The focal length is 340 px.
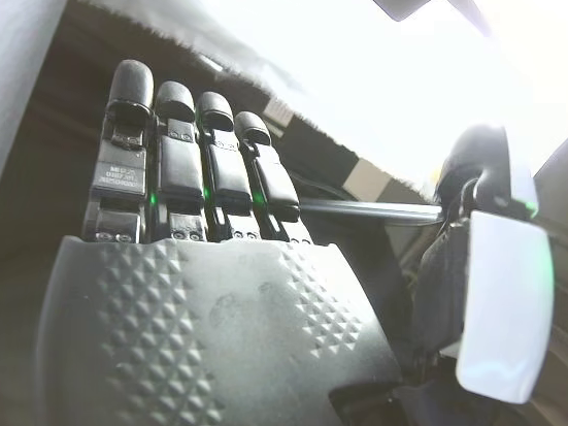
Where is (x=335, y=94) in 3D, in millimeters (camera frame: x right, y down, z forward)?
(83, -190, 554)

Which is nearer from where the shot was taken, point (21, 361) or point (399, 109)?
point (21, 361)

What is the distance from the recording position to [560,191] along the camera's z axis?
174.0 centimetres

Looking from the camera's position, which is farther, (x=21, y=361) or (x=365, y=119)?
(x=365, y=119)

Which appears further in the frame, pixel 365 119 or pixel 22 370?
pixel 365 119

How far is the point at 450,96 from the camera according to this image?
0.58 meters

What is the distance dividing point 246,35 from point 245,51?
2.0 cm

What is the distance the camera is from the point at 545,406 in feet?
5.31

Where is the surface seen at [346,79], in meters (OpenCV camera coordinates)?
(0.100, -0.211, 0.546)

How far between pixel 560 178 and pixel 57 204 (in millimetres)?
2227

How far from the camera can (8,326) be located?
1.371ft

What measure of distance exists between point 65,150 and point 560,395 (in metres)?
2.28

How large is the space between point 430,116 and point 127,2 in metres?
0.48

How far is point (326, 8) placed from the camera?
1.638 ft

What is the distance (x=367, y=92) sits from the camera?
0.56 metres

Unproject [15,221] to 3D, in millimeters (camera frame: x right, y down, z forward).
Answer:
(-373, 12, 499)

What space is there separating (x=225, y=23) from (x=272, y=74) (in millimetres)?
94

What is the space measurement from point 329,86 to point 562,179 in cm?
187.9

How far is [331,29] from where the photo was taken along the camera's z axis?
512 mm

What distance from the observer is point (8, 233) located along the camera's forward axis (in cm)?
48.5

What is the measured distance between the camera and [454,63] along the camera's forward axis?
0.55 metres
